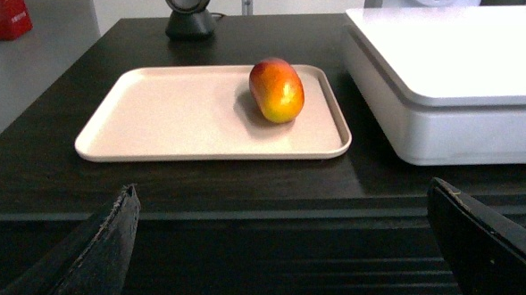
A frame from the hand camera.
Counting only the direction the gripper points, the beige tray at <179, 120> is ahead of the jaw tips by 30.5 cm.
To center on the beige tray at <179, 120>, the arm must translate left.
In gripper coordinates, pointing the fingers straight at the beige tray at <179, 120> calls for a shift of 9.4 cm to the left and 16.9 cm down.
